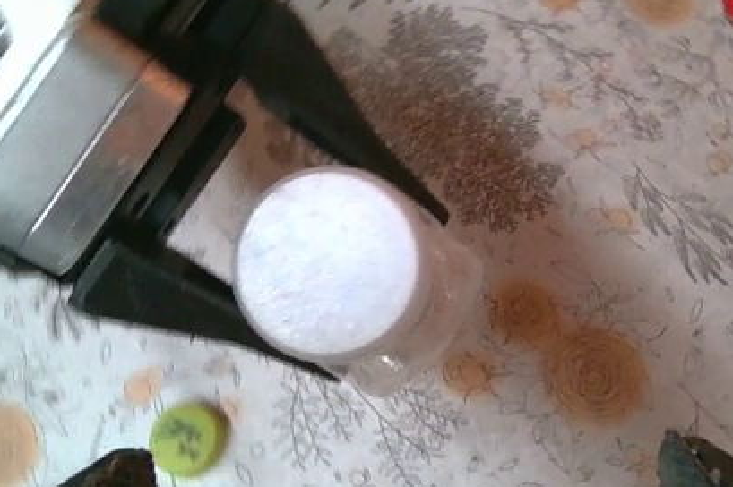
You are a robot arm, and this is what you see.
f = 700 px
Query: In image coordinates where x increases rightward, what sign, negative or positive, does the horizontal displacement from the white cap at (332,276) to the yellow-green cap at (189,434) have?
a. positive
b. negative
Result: b
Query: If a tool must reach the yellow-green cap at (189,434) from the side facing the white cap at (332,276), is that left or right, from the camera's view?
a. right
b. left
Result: a
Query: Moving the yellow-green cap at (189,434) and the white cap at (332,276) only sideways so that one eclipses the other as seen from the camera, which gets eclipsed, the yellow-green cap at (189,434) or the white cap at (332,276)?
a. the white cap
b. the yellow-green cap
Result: b
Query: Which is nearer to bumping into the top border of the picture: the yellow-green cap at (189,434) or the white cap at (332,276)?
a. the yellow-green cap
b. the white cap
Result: b
